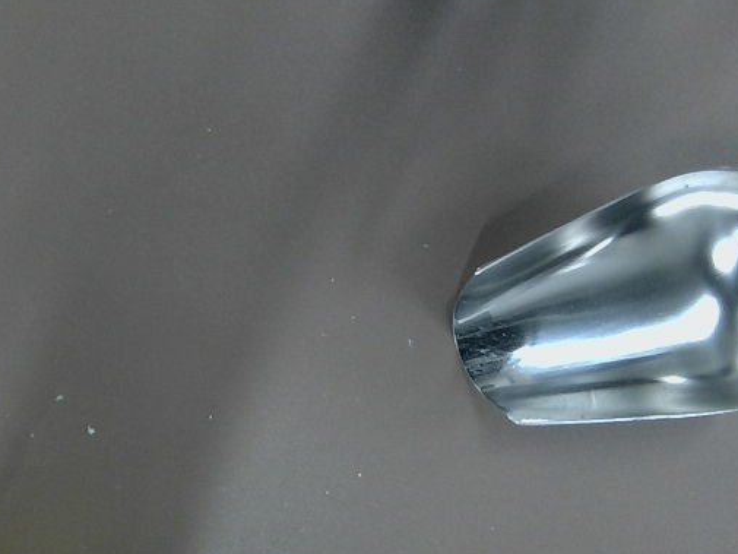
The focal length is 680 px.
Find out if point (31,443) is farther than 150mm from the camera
yes
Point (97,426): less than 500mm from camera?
yes
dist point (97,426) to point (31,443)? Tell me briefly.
Straight line: 29mm.
